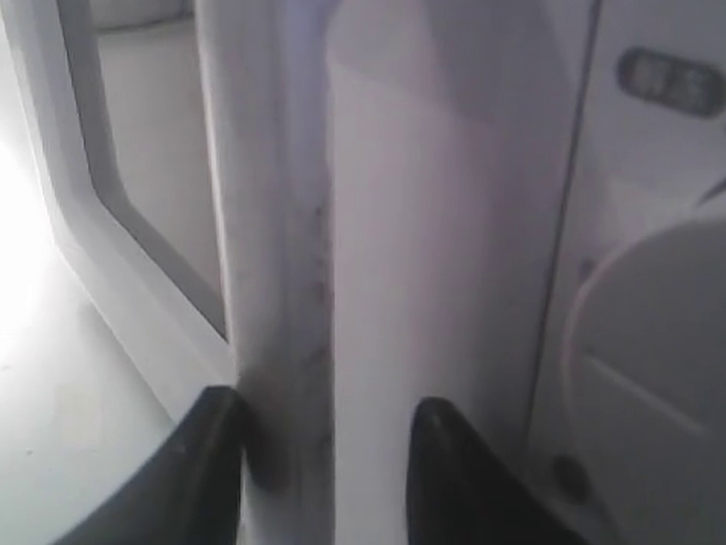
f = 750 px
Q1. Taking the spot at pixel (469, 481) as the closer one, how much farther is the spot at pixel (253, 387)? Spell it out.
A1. Three centimetres.

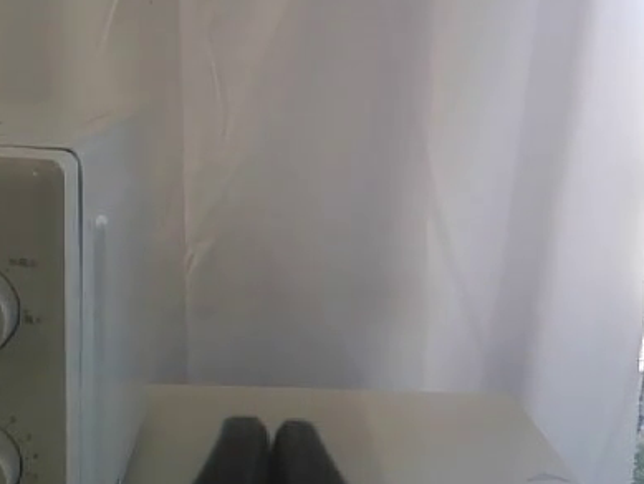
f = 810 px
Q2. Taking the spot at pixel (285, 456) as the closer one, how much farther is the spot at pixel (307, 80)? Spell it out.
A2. Fifty-five centimetres.

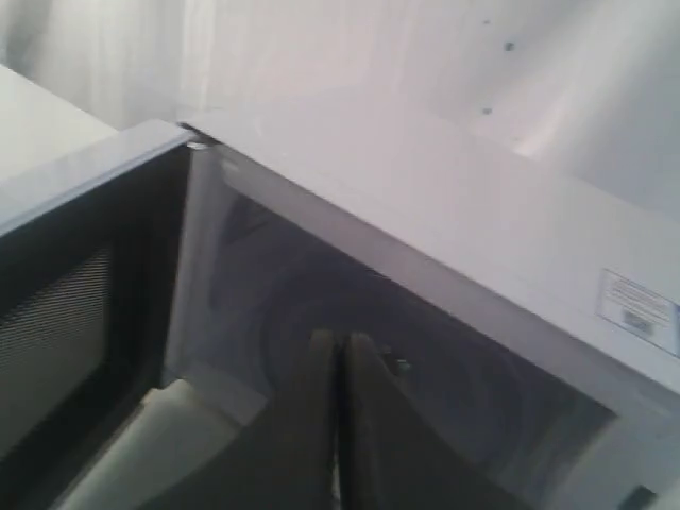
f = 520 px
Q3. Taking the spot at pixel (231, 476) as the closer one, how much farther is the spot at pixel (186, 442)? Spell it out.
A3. Thirty-seven centimetres.

